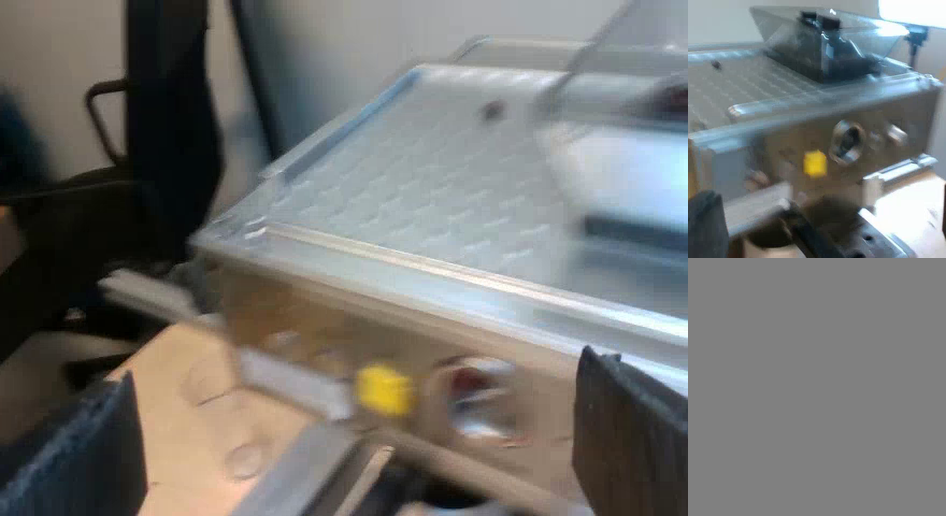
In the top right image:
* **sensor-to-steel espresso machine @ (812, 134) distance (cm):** 29.9
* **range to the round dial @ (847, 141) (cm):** 33.3
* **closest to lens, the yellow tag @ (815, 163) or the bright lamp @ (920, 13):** yellow tag
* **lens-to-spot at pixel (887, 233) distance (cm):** 53.3
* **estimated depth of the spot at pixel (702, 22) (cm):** 89.7
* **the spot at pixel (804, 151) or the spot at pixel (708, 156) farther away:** spot at pixel (804, 151)
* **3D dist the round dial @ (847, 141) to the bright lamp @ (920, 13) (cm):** 94.7
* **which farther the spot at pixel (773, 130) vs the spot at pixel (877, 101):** spot at pixel (877, 101)
